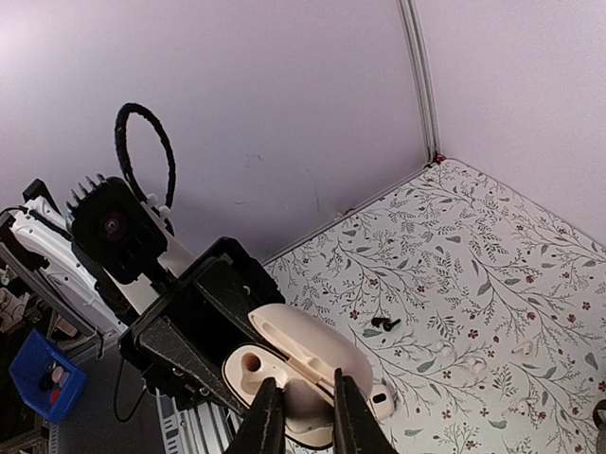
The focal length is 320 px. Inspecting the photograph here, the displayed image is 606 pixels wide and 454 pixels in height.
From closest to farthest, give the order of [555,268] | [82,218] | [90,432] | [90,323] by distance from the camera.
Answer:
[82,218], [555,268], [90,432], [90,323]

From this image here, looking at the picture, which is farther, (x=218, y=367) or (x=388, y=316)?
(x=388, y=316)

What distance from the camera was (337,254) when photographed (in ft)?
2.195

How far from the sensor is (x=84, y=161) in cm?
51.5

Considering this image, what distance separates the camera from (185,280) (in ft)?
0.570

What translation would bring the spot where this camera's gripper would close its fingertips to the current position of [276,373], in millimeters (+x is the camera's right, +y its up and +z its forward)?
(-11, -2, 18)

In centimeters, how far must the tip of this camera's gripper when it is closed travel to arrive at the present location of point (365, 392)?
1.9

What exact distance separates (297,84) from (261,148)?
152 millimetres

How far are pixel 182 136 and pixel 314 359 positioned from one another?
1.891 ft

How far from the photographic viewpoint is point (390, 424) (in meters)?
0.385

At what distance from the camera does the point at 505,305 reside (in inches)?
17.78

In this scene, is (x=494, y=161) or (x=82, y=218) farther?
(x=494, y=161)

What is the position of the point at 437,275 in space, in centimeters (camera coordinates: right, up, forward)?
(24.2, -9.1, 54.5)

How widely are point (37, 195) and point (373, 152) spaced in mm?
707

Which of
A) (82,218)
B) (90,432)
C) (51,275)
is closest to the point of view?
(82,218)

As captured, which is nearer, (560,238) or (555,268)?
(555,268)

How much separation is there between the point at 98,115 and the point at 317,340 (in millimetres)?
594

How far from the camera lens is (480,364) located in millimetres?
392

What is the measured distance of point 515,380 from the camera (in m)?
0.358

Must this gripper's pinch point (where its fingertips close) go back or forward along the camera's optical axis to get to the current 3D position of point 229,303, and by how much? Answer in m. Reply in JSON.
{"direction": "forward", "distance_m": 0.058}

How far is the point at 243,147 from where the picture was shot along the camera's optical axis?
2.105 feet

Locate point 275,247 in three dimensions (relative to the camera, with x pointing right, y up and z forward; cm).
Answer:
(-7.1, -5.5, 79.7)

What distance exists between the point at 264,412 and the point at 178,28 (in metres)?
0.606

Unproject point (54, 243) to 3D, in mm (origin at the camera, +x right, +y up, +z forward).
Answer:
(-294, -22, 303)

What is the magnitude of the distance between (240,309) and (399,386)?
38.1cm

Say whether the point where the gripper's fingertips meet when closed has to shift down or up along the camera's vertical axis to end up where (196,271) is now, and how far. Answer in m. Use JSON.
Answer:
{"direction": "up", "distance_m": 0.026}

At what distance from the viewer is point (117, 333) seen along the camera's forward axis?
693 millimetres
